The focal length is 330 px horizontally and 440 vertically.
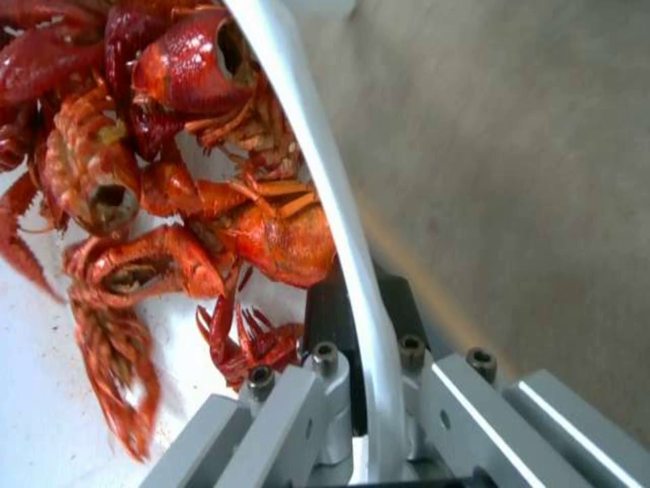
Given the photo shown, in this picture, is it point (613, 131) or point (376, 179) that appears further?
point (376, 179)

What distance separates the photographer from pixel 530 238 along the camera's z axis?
800mm

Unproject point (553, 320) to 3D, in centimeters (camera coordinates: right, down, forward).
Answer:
(54.0, 13.9, 78.2)

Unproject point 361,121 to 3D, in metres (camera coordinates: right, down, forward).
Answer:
(0.117, -0.286, 1.050)

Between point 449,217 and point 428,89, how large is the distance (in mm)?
275

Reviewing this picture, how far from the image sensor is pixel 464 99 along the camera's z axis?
0.870 meters

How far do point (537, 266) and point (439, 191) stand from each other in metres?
0.276

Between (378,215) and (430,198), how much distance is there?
166mm

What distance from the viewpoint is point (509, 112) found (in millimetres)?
812

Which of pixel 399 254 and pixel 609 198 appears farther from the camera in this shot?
pixel 399 254

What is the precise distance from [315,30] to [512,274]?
82.2cm

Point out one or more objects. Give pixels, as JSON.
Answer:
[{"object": "shrimp", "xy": [203, 204]}]

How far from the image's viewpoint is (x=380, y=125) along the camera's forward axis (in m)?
1.012

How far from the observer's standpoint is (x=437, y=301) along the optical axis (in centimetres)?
93.3

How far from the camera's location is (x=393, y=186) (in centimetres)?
100.1

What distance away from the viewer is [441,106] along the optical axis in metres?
0.904

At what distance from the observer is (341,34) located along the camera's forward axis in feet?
3.504
